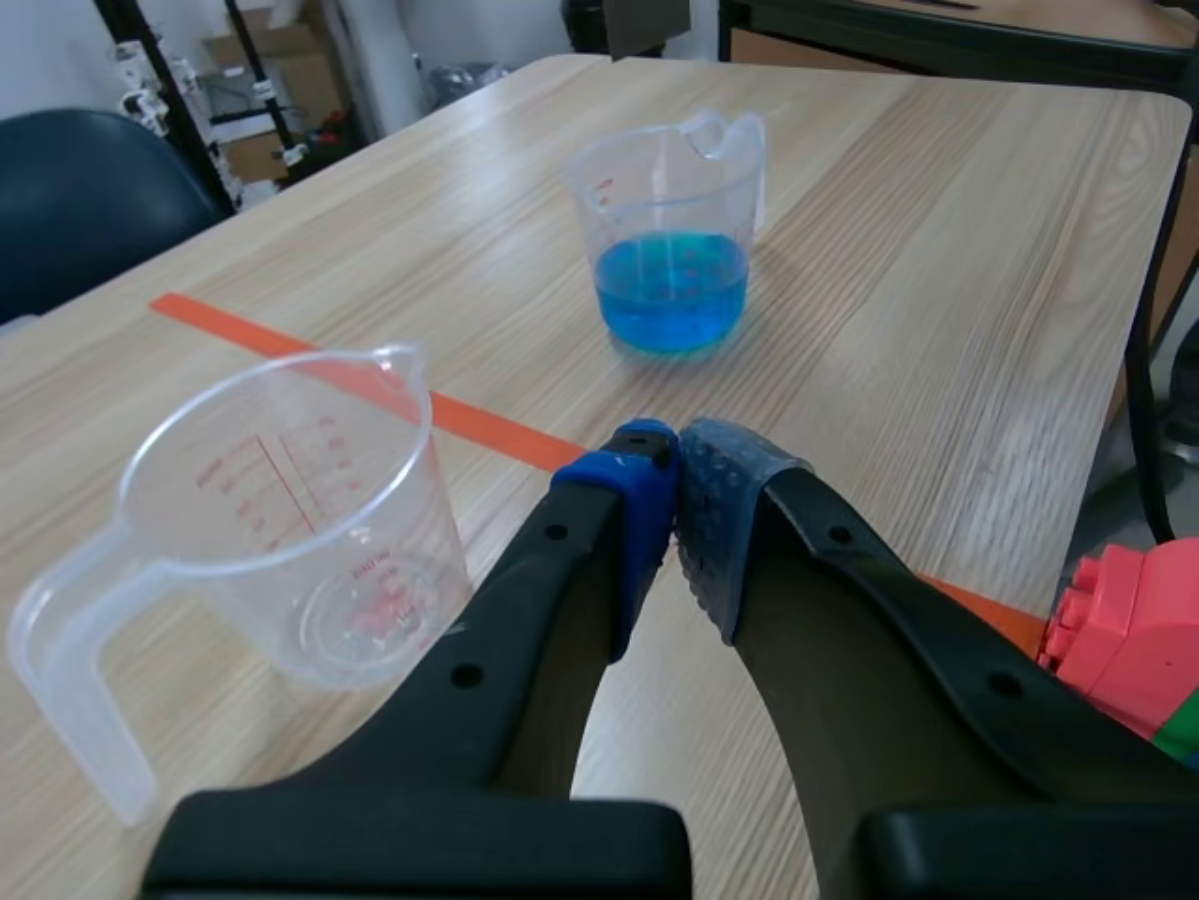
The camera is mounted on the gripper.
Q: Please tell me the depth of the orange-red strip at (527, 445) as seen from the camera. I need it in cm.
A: 34 centimeters
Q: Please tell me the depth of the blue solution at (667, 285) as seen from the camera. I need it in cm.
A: 34 centimeters
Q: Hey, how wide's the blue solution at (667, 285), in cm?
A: 7 centimeters
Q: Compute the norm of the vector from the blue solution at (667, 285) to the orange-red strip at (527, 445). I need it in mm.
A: 98 millimeters
